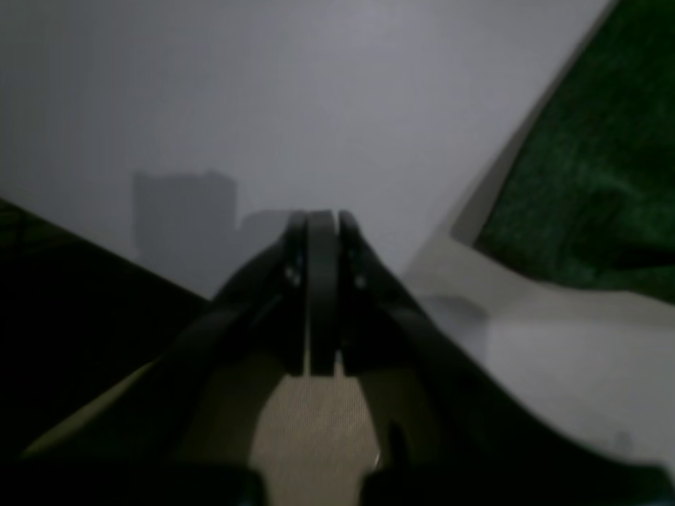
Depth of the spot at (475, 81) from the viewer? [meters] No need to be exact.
The spot at (475, 81) sits 0.14 meters from the camera.
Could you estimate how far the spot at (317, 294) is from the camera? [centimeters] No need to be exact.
The z-distance from the camera to the spot at (317, 294) is 10 centimeters.
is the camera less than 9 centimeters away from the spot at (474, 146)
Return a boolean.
False
